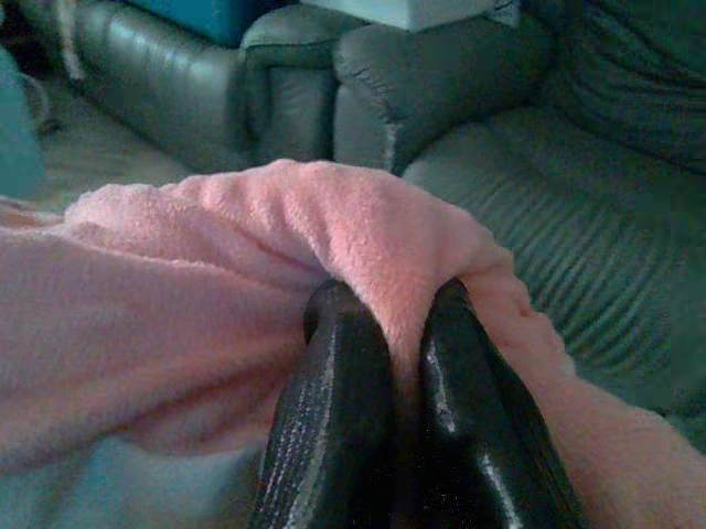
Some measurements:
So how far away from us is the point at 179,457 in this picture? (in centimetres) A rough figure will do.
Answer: 8 cm
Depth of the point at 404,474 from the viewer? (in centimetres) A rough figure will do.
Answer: 7 cm
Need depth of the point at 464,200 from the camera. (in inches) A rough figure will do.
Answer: 27 in
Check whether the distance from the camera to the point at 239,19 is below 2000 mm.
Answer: yes
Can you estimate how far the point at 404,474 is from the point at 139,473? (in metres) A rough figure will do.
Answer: 0.04 m
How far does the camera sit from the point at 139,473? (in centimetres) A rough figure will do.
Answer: 7 cm
